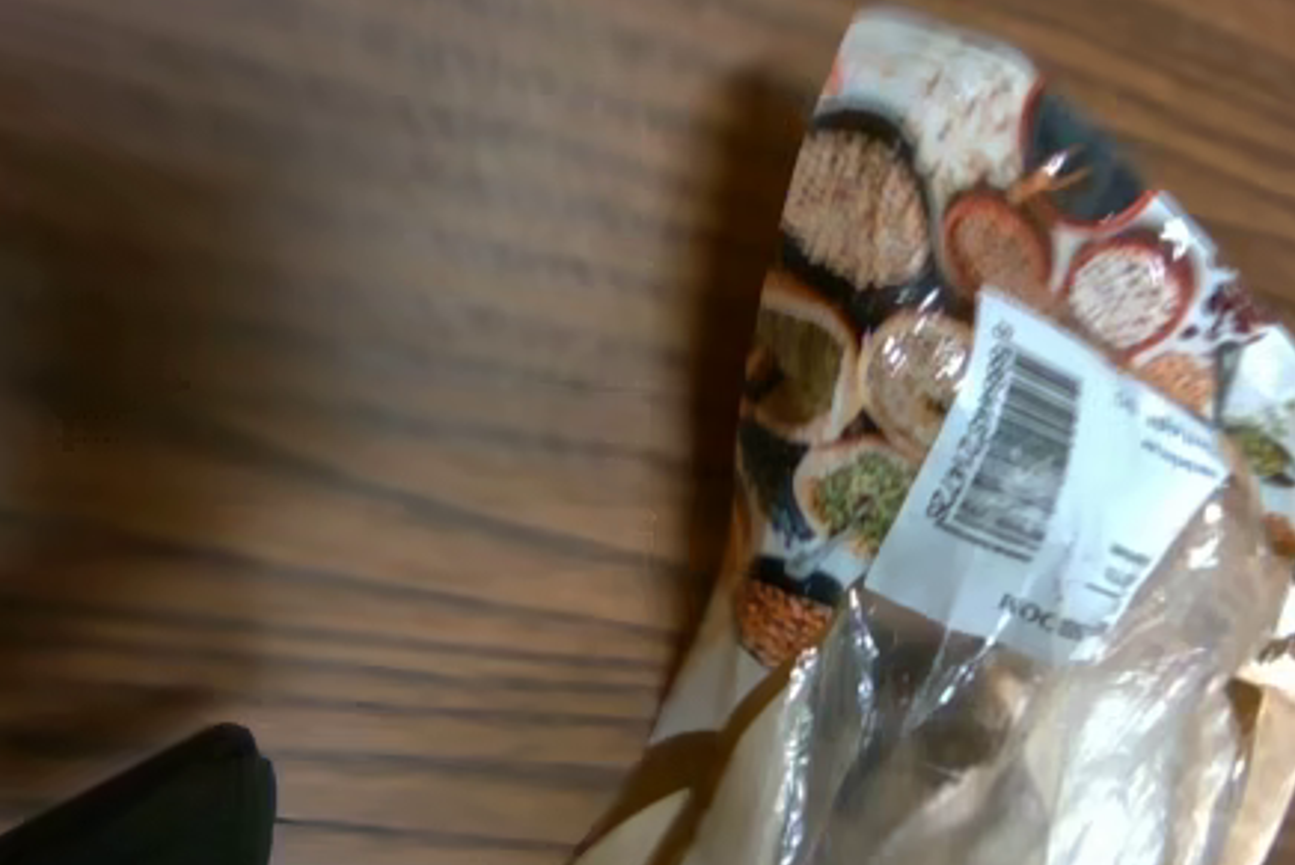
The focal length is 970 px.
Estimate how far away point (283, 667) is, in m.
0.114
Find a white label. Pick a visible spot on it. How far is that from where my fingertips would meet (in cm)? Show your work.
Where the fingertips would meet: at (777, 784), depth ≈ 9.5 cm
White label: at (1070, 471), depth ≈ 12.4 cm
Forward = object depth - fingertip depth = 12.4 - 9.5 = 2.9 cm
Right of the fingertips ≈ 3.7 cm
Down from the fingertips ≈ -3.0 cm
Total distance = √(forward² + right² + down²) = √(2.9² + 3.7² + (-3.0)²) = 5.6 cm
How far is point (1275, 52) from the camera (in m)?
0.187
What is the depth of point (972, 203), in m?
0.116
